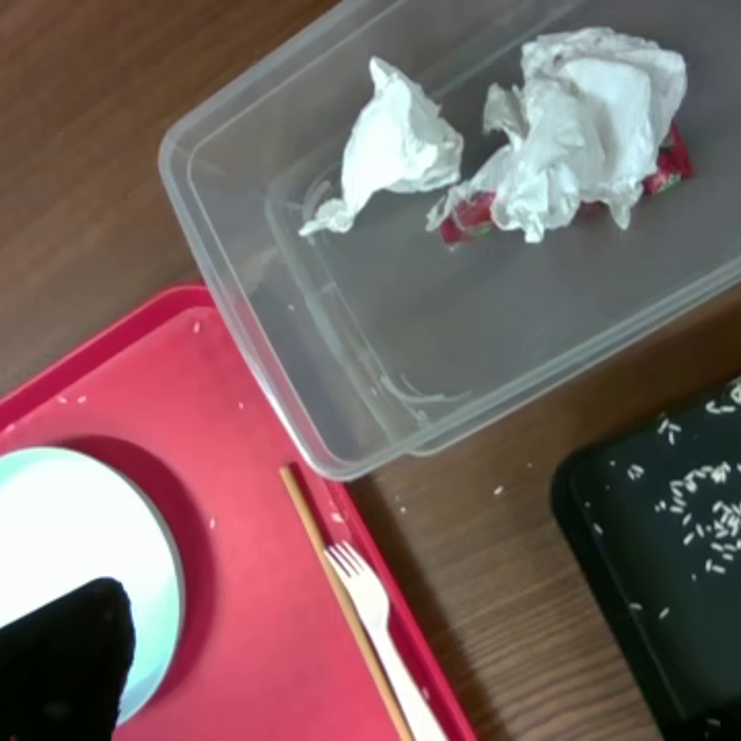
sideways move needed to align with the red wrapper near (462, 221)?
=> 4 mm right
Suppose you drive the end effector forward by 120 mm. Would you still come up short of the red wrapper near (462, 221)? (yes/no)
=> Yes
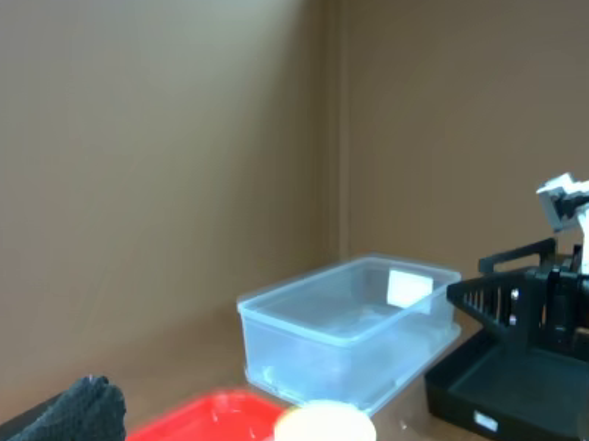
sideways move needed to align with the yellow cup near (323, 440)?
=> 20 mm left
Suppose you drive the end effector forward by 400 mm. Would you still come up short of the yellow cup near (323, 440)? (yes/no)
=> No
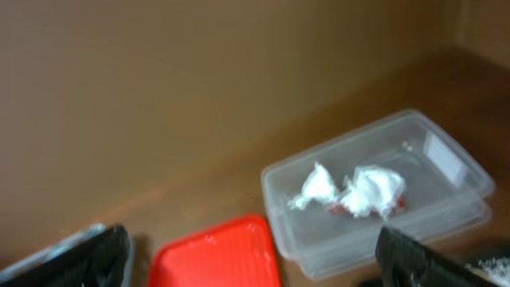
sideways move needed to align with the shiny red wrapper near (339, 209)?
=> 162 mm right
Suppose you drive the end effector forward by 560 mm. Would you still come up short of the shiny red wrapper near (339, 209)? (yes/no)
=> No
